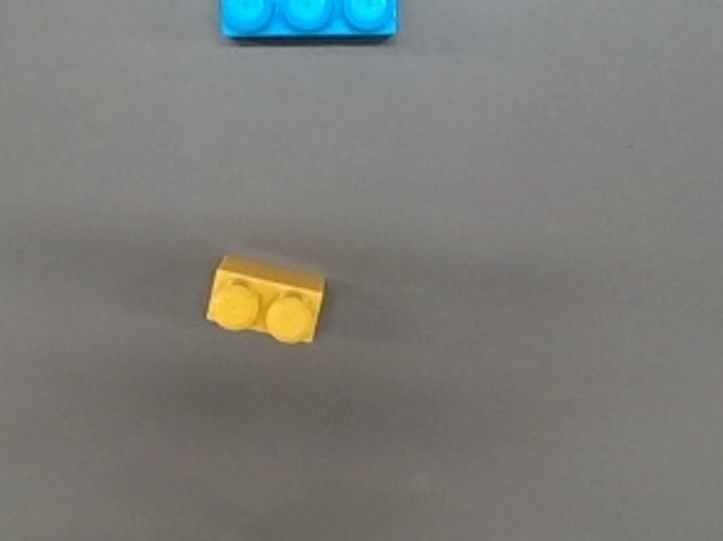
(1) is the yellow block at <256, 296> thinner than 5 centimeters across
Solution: Yes
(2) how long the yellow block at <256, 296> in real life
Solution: 6 centimeters
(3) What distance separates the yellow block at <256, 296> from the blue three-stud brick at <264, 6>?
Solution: 16 centimeters
